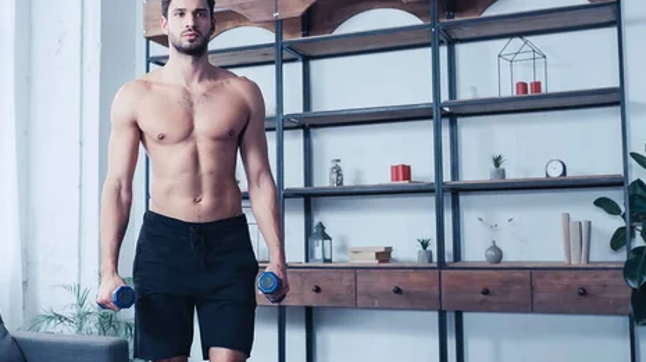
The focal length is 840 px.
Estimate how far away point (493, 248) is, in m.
3.951
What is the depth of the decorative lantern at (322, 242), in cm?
429.7
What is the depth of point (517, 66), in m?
4.121
